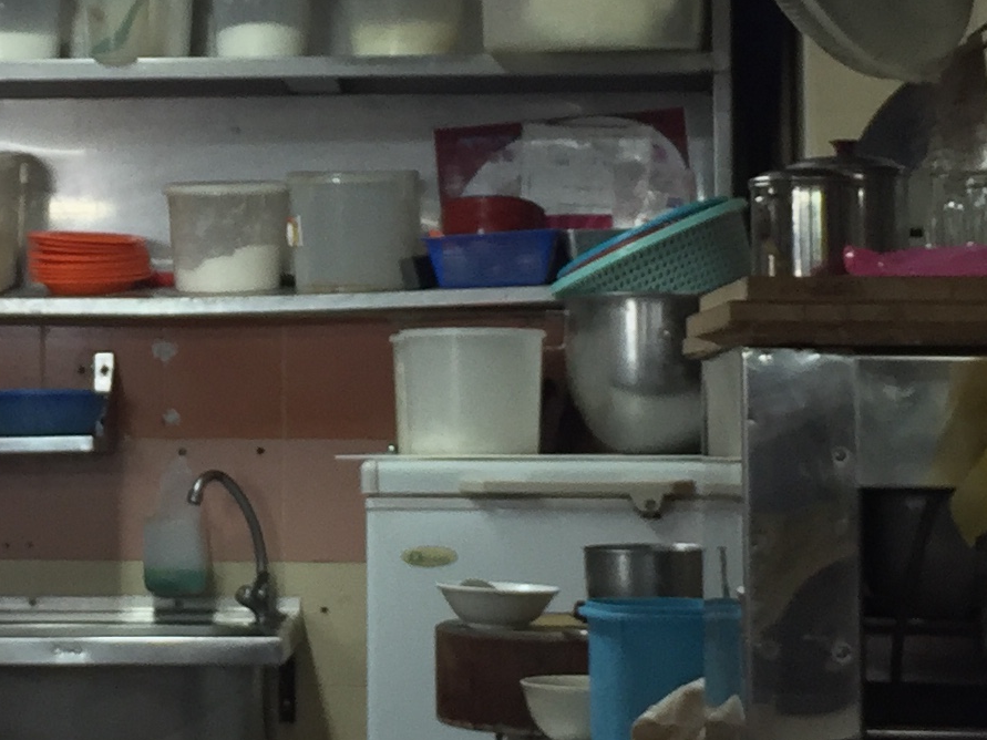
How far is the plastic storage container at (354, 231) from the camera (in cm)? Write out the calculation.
Opposite edges: (290, 231), (422, 231)
Physical size: about 28.9 cm
Size in the image = 422 - 290 = 132 px
Focal length: about 2640 px
Distance from the camera = focal length * physical size / size in the image = 2640 * 28.9 / 132 = 578.0 cm
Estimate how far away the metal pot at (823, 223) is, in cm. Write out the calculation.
Opposite edges: (749, 216), (898, 216)
Physical size: about 16.9 cm
Size in the image = 898 - 749 = 149 px
Distance from the camera = focal length * physical size / size in the image = 2640 * 16.9 / 149 = 299.4 cm
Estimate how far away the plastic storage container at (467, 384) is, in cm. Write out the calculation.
Opposite edges: (395, 392), (542, 392)
Physical size: about 30.1 cm
Size in the image = 542 - 395 = 147 px
Distance from the camera = focal length * physical size / size in the image = 2640 * 30.1 / 147 = 540.6 cm
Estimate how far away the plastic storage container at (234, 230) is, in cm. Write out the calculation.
Opposite edges: (171, 237), (287, 237)
Physical size: about 25.8 cm
Size in the image = 287 - 171 = 116 px
Distance from the camera = focal length * physical size / size in the image = 2640 * 25.8 / 116 = 587.2 cm
